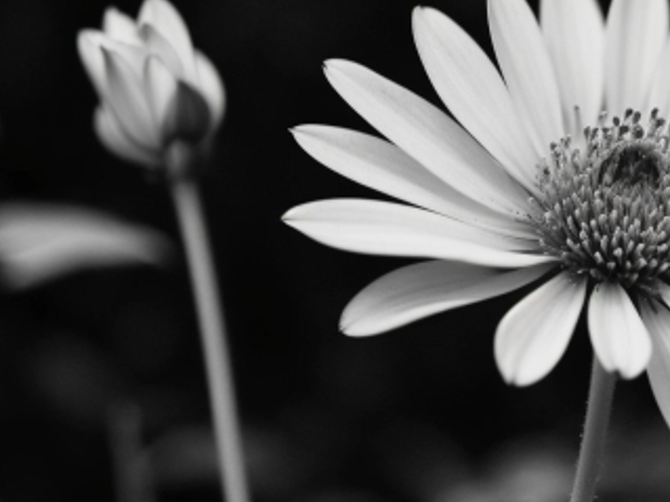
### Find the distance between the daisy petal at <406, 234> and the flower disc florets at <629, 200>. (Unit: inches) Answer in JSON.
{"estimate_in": 1}

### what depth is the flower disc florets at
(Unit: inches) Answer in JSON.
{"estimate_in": 7}

